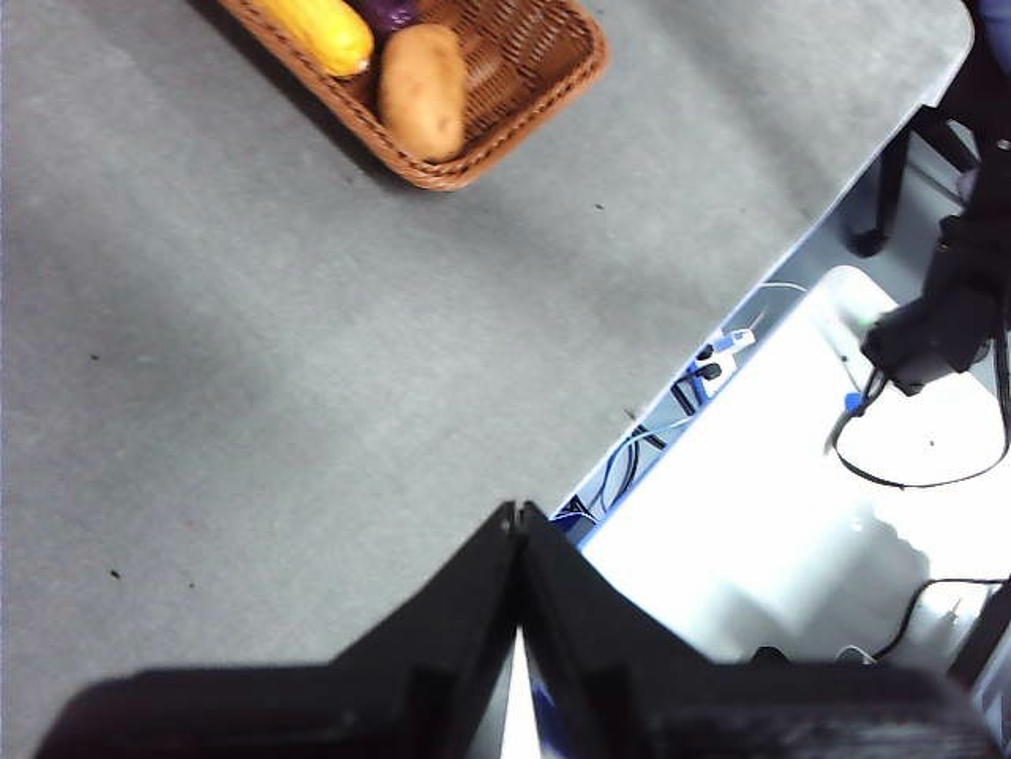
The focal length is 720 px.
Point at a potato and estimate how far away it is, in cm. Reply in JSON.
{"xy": [422, 78], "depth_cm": 46.6}
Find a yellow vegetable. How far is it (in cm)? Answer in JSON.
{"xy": [327, 27], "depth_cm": 46.3}
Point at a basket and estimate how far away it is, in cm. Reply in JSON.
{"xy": [534, 54], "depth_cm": 52.6}
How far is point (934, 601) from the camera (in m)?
0.505
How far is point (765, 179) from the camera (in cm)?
58.7
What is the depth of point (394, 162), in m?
0.436
